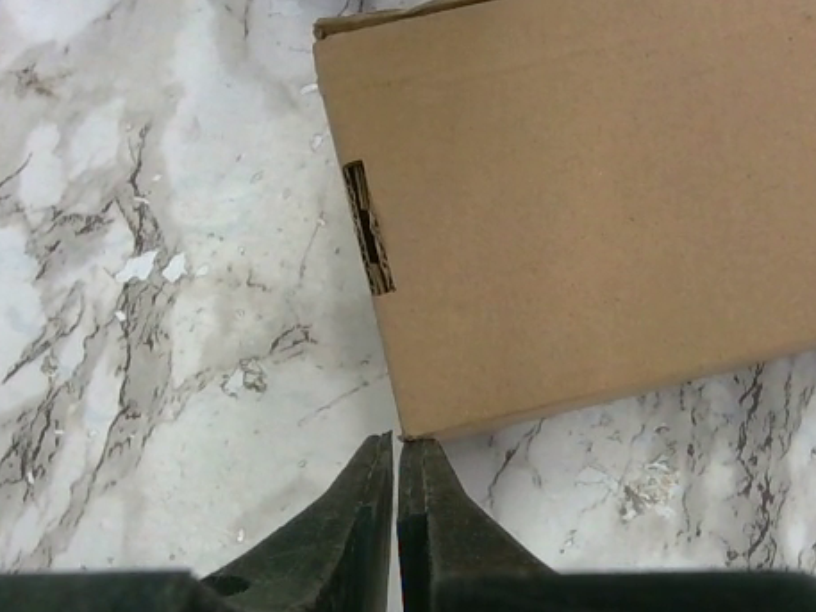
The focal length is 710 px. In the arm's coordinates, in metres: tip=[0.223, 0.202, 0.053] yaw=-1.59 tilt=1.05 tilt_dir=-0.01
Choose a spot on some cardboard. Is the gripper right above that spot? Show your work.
Cardboard: at (638, 172)
Where the gripper would land: (404, 457)
Offset right in the picture ≈ 0.051 m
Offset up in the picture ≈ 0.057 m
Picture right, in the arm's axes = (cos(yaw), sin(yaw)) = (cos(-1.59), sin(-1.59)) = (-0.019, -1.000)
Picture up, in the arm's axes = (-sin(yaw), cos(yaw)) = (1.000, -0.019)
Move = offset right × picture right + offset up × picture up = 0.051 × (-0.019, -1.000) + 0.057 × (1.000, -0.019) = (0.056, -0.052) m
New position = tip + move = (0.223, 0.202) + (0.056, -0.052) = (0.279, 0.150) m
Length of the move = √(0.056² + (-0.052)²) = 0.076 m
Lined up (within 0.02 m)? 0.076 ≥ 0.02, so no
